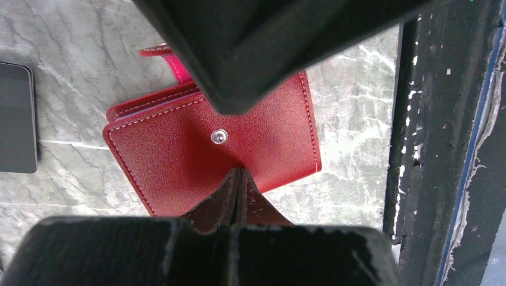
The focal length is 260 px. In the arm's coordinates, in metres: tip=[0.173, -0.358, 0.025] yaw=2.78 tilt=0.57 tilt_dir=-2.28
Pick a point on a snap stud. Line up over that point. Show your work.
Snap stud: at (219, 137)
Going straight down, the gripper lands at: (237, 163)
Error right in the image ≈ -0.012 m
Error up in the image ≈ 0.025 m
Image right, in the arm's axes = (cos(yaw), sin(yaw)) = (cos(2.78), sin(2.78)) = (-0.935, 0.354)
Image up, in the arm's axes = (-sin(yaw), cos(yaw)) = (-0.354, -0.935)
Move = error right · image right + error up · image up = -0.012 · (-0.935, 0.354) + 0.025 · (-0.354, -0.935) = (0.002, -0.028) m
Target = tip + move = (0.173, -0.358) + (0.002, -0.028) = (0.175, -0.386) m
Distance to move = √(0.002² + (-0.028)²) = 0.028 m
Lined up before moving (within 0.02 m)? 0.028 ≥ 0.02, so no
